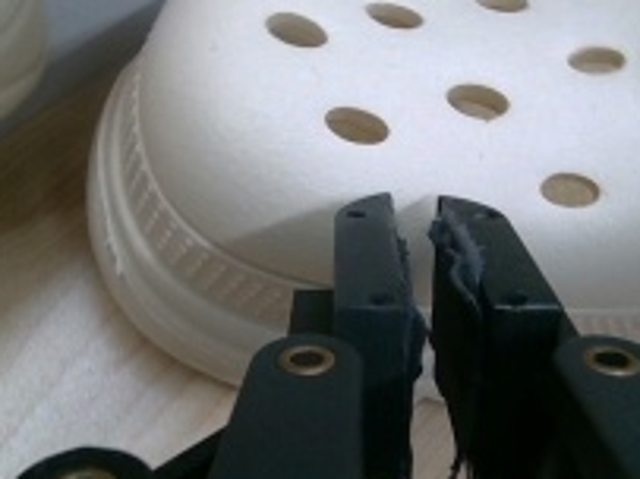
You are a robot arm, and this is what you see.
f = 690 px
In this image, the depth of point (613, 133) is roughly 4.1 inches.
In this image, the depth of point (111, 360) is roughly 5.7 inches.
In this image, the depth of point (247, 64) is roughly 4.3 inches.
In this image, the depth of point (600, 168) is roughly 4.0 inches.
